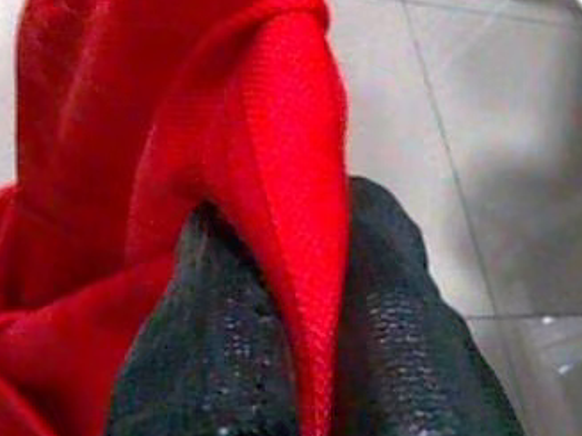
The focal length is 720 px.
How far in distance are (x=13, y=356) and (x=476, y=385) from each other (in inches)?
6.09

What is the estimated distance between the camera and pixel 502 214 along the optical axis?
3.438ft

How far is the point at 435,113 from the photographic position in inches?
42.54

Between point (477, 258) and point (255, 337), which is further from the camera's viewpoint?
point (477, 258)

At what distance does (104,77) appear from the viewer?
13.3 cm

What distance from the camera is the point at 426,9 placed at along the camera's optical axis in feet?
3.842

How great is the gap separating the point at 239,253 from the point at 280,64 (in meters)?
0.019

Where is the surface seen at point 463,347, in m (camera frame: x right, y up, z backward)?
(0.015, -0.011, -0.065)

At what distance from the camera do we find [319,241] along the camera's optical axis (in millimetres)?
65

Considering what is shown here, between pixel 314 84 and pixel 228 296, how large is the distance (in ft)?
0.073

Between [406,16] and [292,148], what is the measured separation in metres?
1.140

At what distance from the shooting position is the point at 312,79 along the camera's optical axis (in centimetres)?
7.0

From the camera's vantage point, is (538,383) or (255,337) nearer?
(255,337)

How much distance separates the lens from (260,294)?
6.3 centimetres

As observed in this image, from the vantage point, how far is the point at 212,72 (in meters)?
0.083

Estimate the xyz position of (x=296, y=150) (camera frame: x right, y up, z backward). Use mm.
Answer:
(0, 6, -66)

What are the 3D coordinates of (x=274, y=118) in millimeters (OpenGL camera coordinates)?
(-2, 9, -67)

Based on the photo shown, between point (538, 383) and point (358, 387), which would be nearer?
point (358, 387)

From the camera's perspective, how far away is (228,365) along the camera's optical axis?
0.057m

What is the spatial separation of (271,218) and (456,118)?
106.6cm
